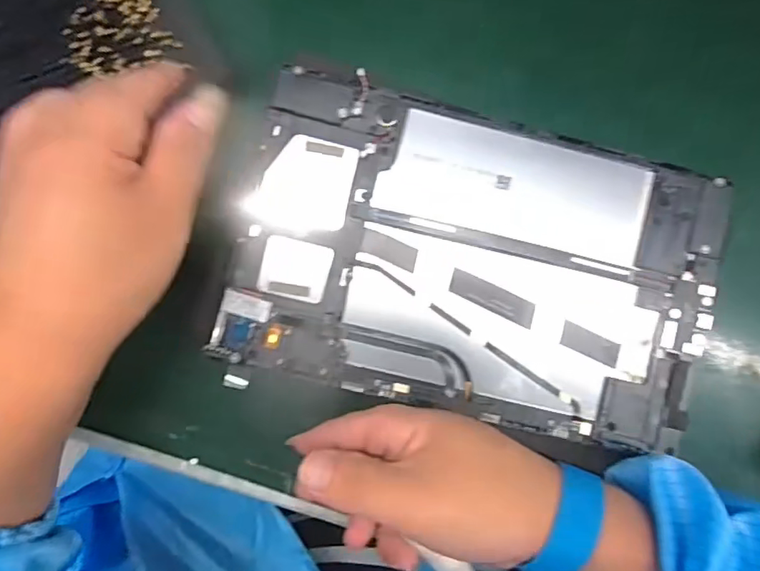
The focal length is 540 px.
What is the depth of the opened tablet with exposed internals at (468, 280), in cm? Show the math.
Opposite edges: (239, 210), (709, 332)
Physical size ~ 24.5 cm
Apparent size = sqrt((709 - 239)**2 + (332 - 210)**2) = 486 px
Depth = focal length * physical size / apparent size = 540 * 24.5 / 486 = 27.2 cm
